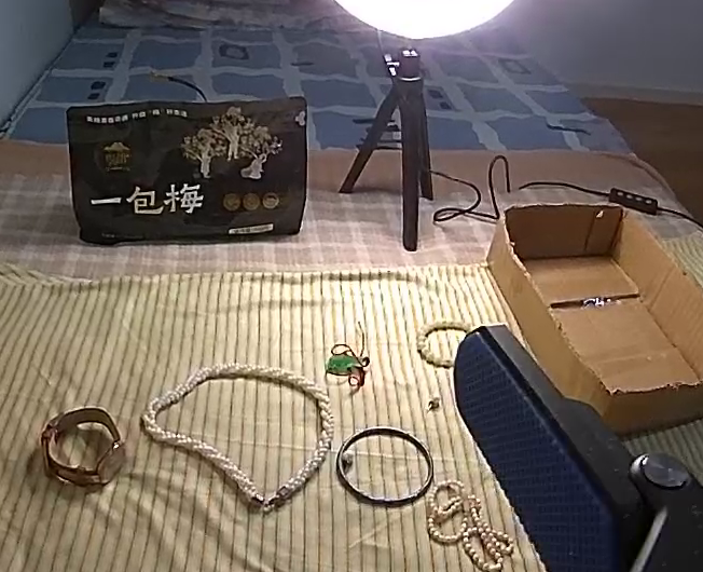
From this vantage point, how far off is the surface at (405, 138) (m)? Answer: Depth: 0.695 m.
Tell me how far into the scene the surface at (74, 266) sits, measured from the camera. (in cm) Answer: Looks like 60.9 cm.
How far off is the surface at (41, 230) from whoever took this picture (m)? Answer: 0.639 m.
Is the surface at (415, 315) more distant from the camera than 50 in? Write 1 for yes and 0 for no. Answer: 0
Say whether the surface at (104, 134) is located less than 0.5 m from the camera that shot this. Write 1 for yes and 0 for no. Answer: 0
